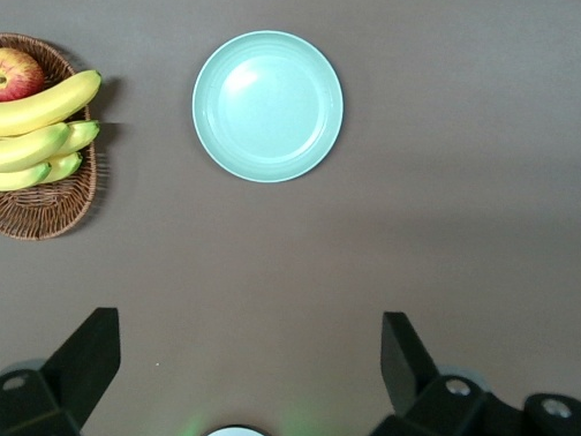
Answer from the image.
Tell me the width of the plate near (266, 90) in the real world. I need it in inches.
7.8 inches.

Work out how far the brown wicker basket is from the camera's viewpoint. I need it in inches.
25.1 inches.

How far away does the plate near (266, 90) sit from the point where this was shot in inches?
23.9 inches.

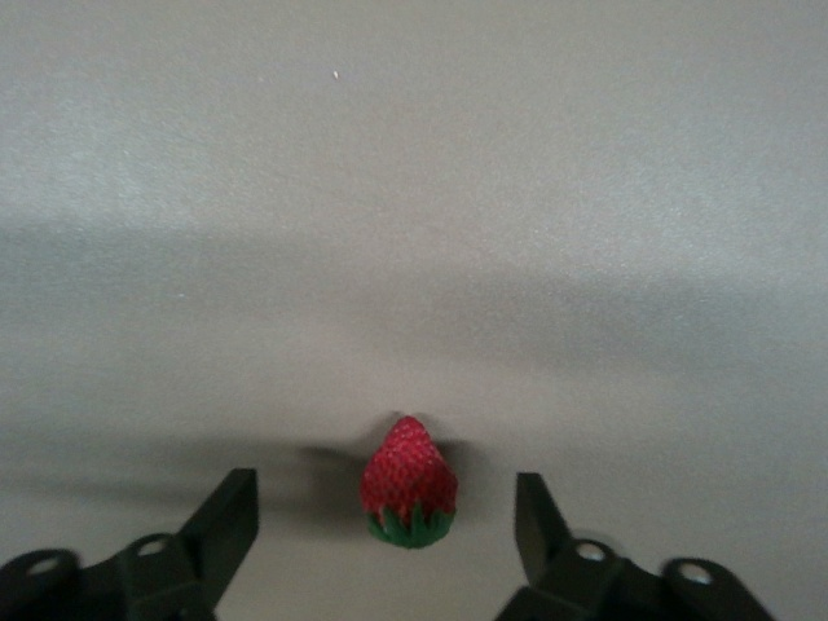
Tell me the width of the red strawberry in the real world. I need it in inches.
1.1 inches.

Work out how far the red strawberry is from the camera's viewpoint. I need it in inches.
5.9 inches.

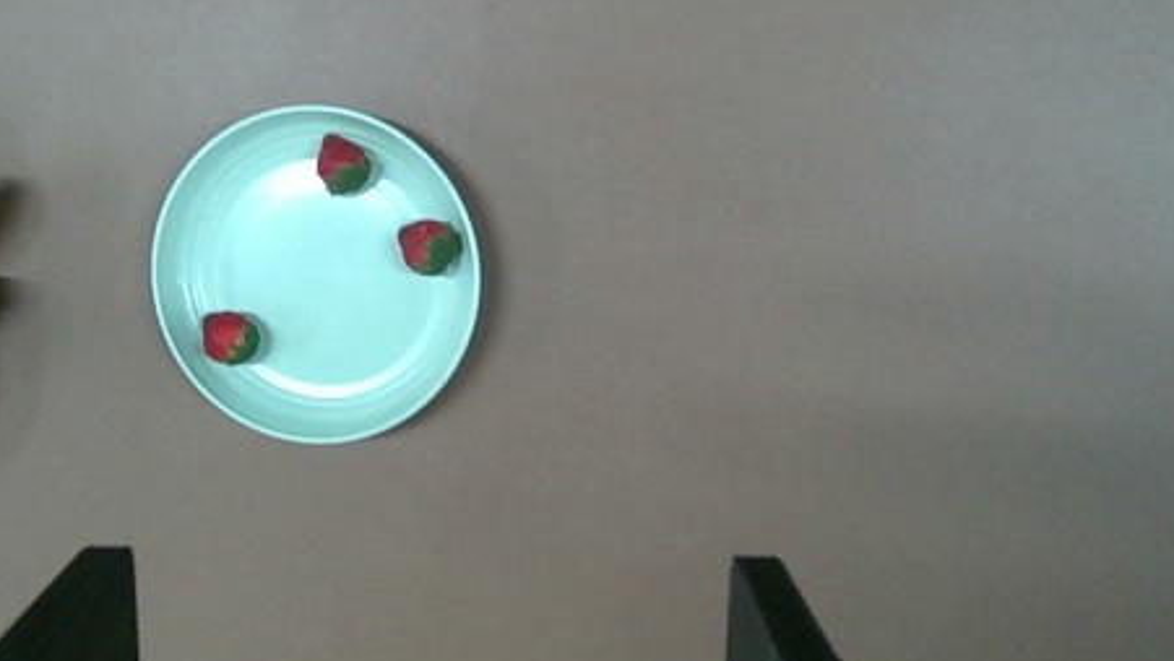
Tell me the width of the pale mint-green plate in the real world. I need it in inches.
7.8 inches.

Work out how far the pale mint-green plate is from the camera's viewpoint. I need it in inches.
24.0 inches.

